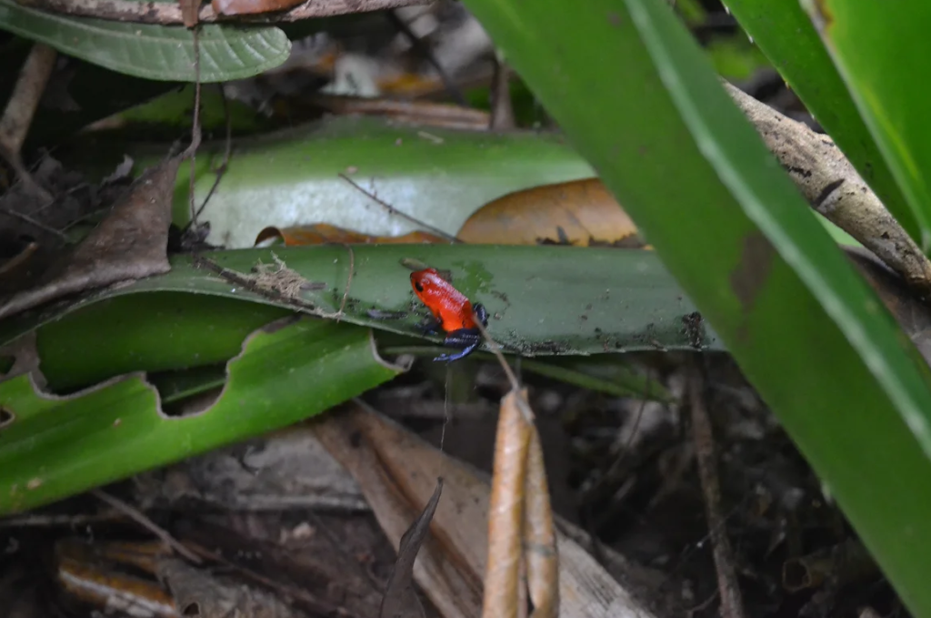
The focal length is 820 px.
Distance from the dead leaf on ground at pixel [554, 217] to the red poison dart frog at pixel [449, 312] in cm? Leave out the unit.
6

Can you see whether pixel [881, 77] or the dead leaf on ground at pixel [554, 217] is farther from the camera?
dead leaf on ground at pixel [554, 217]

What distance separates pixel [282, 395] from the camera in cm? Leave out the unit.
20

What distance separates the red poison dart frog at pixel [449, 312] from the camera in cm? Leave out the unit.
20

